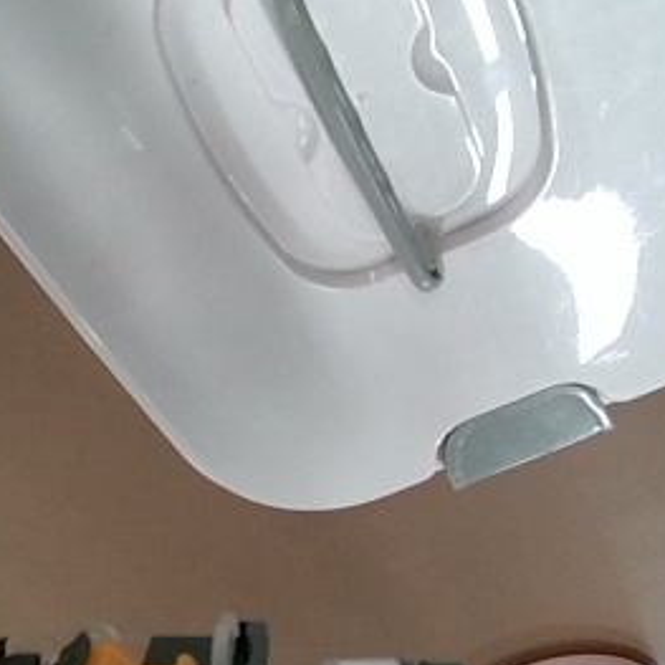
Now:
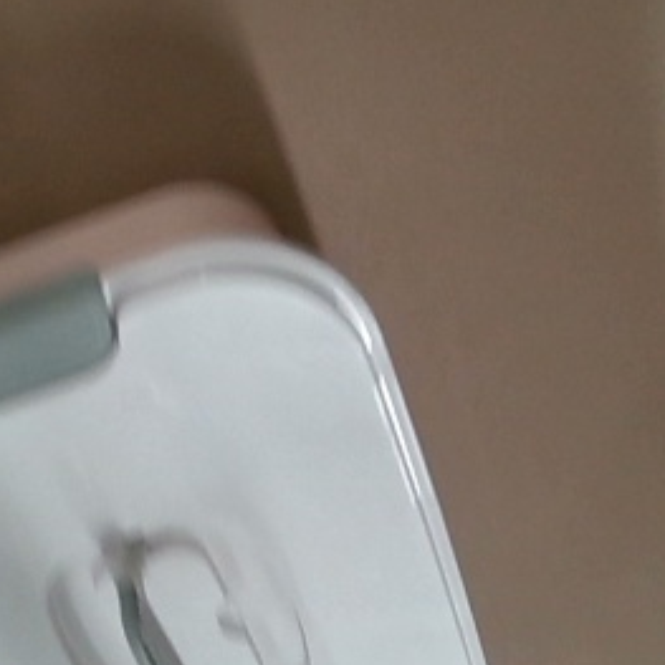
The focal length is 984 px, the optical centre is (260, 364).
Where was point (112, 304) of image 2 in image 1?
out of view
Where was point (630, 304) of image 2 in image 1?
out of view
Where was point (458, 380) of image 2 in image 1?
out of view
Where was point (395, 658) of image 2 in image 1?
out of view
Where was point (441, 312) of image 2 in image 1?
out of view
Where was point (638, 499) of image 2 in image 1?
out of view
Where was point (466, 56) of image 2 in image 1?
out of view
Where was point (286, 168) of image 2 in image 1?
out of view
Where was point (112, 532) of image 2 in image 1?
out of view
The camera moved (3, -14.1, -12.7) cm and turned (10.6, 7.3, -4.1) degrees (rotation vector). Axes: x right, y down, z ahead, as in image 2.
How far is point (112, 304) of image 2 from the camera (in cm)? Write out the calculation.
In image 1: out of view, so can't triangulate
Depth by eye ≈ 33.9 cm
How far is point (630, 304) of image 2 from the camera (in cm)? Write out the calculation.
In image 1: out of view, so can't triangulate
Depth by eye ≈ 54.6 cm
